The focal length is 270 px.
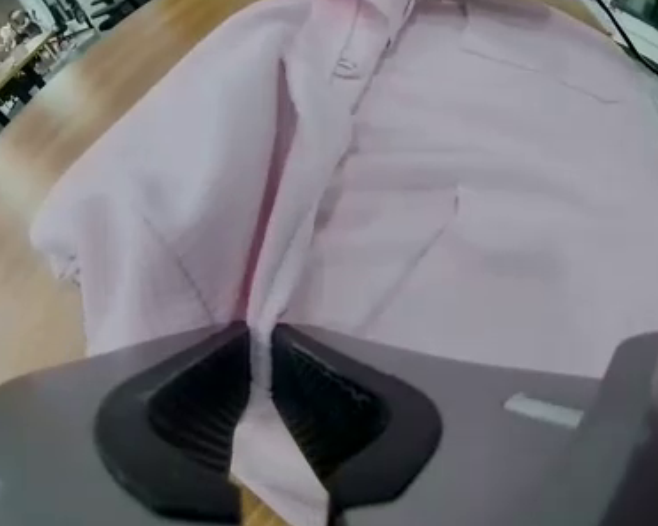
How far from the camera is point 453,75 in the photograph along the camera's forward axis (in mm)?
172

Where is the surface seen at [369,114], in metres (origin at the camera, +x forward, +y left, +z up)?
(0.161, -0.031, 0.095)

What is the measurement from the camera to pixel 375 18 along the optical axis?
0.586 feet

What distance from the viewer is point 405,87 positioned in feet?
0.554

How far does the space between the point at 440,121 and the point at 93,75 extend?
1.724 ft

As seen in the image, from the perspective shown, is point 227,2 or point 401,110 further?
point 227,2

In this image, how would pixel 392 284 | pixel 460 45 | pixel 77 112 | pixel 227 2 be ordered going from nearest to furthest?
pixel 392 284, pixel 460 45, pixel 77 112, pixel 227 2

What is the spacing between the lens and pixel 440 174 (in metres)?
0.154

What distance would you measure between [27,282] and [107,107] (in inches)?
9.32

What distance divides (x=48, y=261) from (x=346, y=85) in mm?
287

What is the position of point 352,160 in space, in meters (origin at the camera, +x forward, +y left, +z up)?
(0.151, -0.015, 0.059)

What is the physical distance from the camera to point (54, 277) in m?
0.151

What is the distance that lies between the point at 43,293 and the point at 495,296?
32.2cm

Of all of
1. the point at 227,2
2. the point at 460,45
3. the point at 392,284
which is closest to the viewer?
the point at 392,284

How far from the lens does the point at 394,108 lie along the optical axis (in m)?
0.162

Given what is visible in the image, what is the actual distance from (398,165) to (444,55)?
0.126 m

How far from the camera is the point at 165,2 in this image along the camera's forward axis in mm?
356

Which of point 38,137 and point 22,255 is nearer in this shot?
point 22,255

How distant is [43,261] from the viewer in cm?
15.5

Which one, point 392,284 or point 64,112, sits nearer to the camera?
point 392,284

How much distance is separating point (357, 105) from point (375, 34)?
8.3cm

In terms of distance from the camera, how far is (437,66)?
0.176m

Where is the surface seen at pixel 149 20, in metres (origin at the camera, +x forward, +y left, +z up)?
(0.322, 0.350, 0.500)
